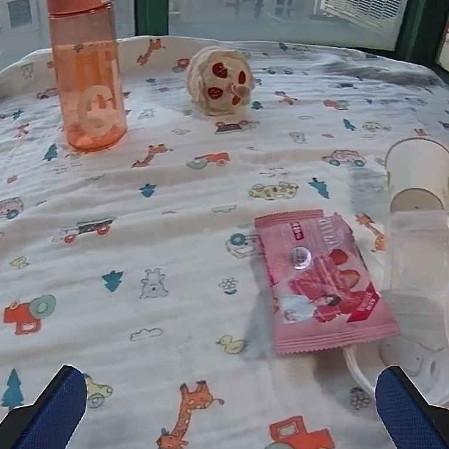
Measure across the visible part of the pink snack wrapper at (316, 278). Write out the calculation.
Real size ≈ 7.0 cm
Edge pixels: (271, 286), (368, 270)
Size in the image = sqrt((368 - 271)^2 + (286 - 270)^2) = 98 px
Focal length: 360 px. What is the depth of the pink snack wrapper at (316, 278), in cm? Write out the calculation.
Depth = focal length * real size / size in the image = 360 * 7.0 / 98 = 25.7 cm
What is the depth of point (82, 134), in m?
0.36
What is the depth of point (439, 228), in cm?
21.7
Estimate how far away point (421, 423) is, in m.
0.08
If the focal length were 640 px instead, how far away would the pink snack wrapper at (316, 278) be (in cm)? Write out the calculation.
Depth = focal length * real size / size in the image = 640 * 7.0 / 98 = 45.7 cm
